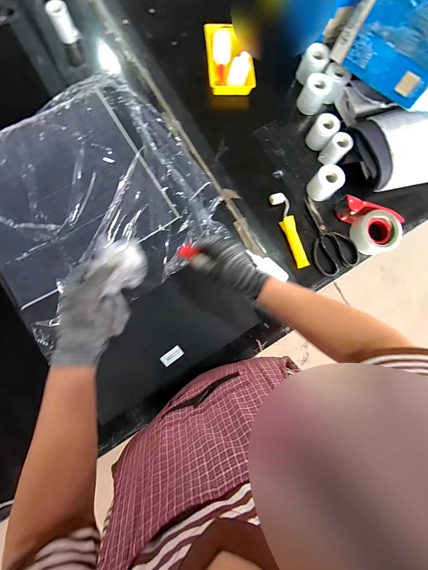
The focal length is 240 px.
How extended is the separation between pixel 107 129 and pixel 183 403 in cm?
63.7

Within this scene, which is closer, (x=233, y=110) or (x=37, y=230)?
(x=37, y=230)

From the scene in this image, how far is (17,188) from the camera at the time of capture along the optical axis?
0.554 metres

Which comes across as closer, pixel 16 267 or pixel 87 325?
pixel 87 325

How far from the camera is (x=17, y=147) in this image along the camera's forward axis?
55.1 centimetres

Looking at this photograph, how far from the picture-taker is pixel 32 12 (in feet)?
1.961

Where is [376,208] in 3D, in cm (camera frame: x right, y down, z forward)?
(40.5, -19.0, 59.3)

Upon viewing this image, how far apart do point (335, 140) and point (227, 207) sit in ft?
1.037

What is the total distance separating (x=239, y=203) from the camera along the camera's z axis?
62.9 cm

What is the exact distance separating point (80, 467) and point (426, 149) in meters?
0.955

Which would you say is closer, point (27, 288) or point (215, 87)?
point (27, 288)

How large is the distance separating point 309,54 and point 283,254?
1.679 feet

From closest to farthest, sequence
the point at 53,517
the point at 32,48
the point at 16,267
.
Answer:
the point at 53,517 → the point at 16,267 → the point at 32,48

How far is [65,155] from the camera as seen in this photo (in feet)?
1.845

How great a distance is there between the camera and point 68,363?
31.4cm

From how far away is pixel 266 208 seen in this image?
632 mm

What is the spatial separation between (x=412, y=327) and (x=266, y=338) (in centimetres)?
143.1

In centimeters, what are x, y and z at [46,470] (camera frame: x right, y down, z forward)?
(-20.4, 22.5, 28.7)

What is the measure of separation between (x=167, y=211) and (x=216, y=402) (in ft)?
1.422

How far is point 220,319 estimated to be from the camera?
56.8 centimetres

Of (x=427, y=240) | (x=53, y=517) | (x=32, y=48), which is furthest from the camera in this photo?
(x=427, y=240)

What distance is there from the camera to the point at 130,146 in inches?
22.49

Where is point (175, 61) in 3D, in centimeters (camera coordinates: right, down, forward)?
(-10.6, -61.2, 64.3)
